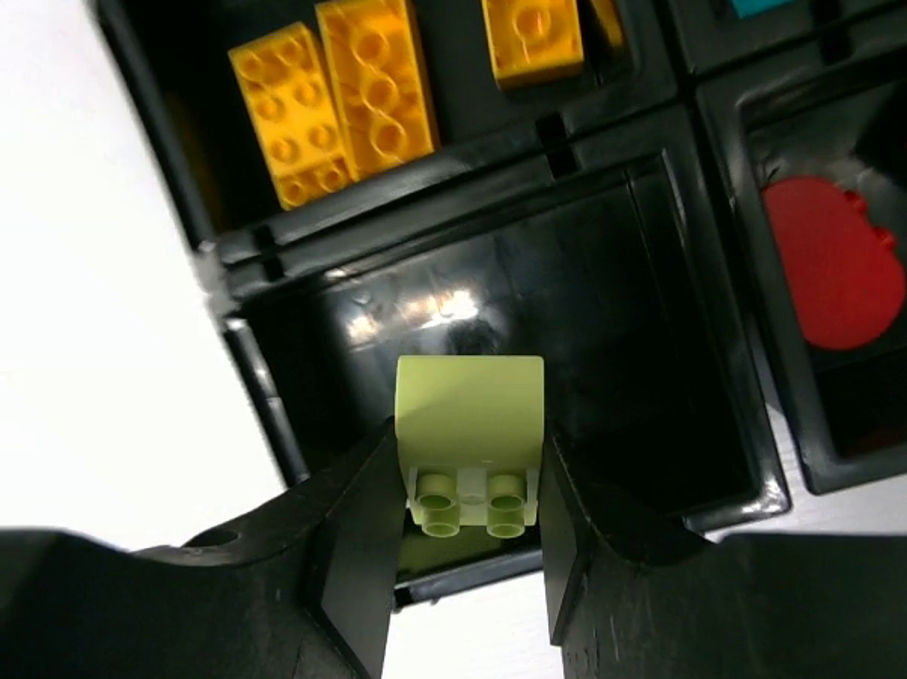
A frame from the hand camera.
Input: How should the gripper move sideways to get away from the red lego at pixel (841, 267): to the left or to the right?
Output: Left.
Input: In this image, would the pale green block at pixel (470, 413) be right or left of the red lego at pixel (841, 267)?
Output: Left.
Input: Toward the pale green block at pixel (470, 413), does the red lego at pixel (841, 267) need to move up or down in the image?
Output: Down.
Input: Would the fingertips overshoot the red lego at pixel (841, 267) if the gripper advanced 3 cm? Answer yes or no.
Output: No.
